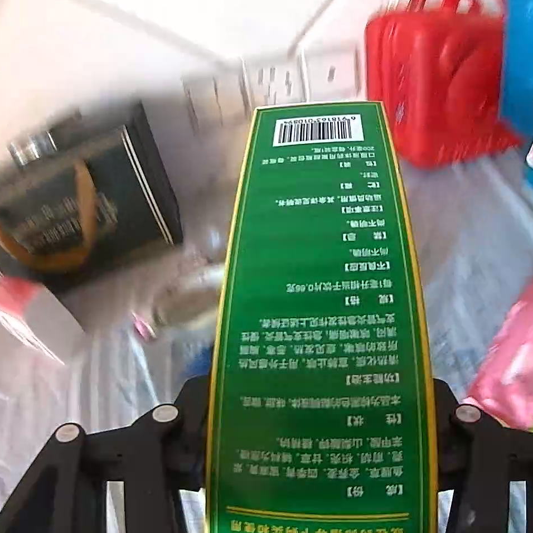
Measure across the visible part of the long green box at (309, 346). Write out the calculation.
Actual size ≈ 5.5 cm
Endpoints: (215, 346), (428, 346)
Apparent size = 428 - 215 = 213 px
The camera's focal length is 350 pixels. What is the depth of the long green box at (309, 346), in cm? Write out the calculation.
Distance = focal length * actual size / apparent size = 350 * 5.5 / 213 = 9.0 cm
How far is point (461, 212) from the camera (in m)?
0.405
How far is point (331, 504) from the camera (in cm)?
6.3
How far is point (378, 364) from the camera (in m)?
0.081
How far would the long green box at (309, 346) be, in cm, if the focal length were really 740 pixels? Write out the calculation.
Distance = focal length * actual size / apparent size = 740 * 5.5 / 213 = 19.1 cm
